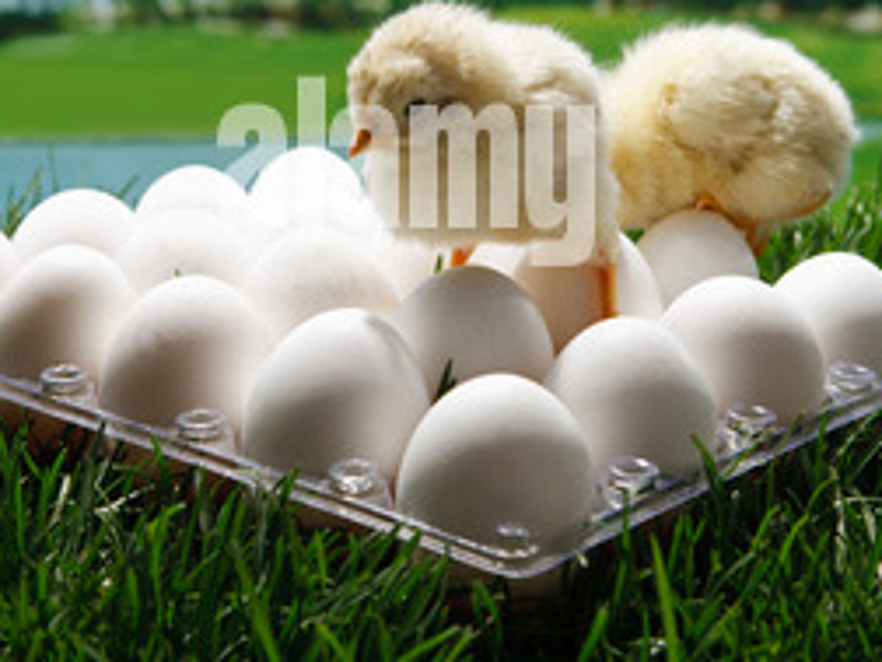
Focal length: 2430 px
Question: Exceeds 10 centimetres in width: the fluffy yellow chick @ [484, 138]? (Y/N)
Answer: N

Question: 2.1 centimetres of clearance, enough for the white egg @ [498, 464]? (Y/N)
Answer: N

